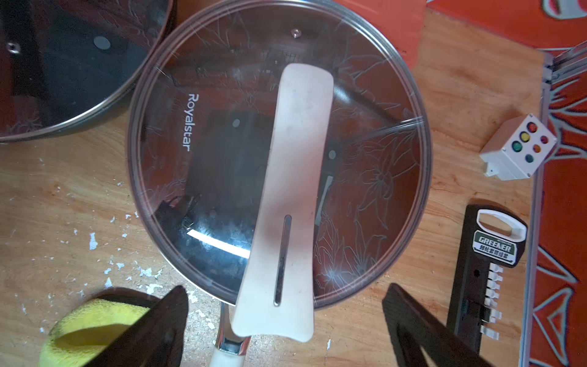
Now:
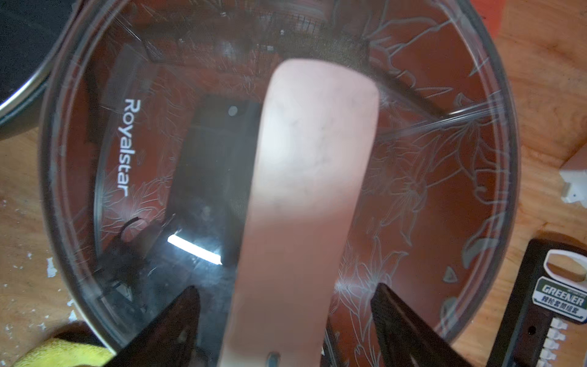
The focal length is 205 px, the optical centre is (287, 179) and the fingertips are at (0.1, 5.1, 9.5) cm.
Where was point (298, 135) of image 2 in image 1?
[296, 95]
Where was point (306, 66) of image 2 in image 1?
[298, 69]
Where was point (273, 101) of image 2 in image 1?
[284, 81]
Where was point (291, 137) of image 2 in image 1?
[293, 96]
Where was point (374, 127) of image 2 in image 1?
[333, 97]
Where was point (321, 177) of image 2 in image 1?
[309, 115]
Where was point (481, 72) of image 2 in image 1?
[409, 91]
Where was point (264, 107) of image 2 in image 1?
[279, 88]
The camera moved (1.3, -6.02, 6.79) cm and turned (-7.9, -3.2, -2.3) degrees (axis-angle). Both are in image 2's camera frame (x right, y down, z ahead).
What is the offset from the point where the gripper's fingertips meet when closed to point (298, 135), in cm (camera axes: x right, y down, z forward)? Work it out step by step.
Match in image 1: (296, 95)
Lens distortion: small, but non-square pixels can throw off triangulation
Estimated depth ≈ 7.6 cm
Right of the camera = (x − centre x) × depth ÷ focal length = (298 − 287) × 7.6 ÷ 205 = 0.4 cm
Down from the camera = (y − centre y) × depth ÷ focal length = (135 − 179) × 7.6 ÷ 205 = -1.6 cm
Offset = (right, down, depth) − fingertips = (0.4, -1.6, 7.6) − (0.1, 5.1, 9.5) = (0.3, -6.7, -1.9) cm
Between the fingers? no
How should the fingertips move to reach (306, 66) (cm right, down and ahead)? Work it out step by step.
Match in image 1: (298, 69)
Lens distortion: small, but non-square pixels can throw off triangulation
Estimated depth ≈ 7.6 cm
Right of the camera ≈ 0.7 cm
Down from the camera ≈ -3.9 cm
Offset = (right, down, depth) − fingertips = (0.7, -3.9, 7.6) − (0.1, 5.1, 9.5) = (0.6, -9.0, -1.9) cm
Between the fingers? no
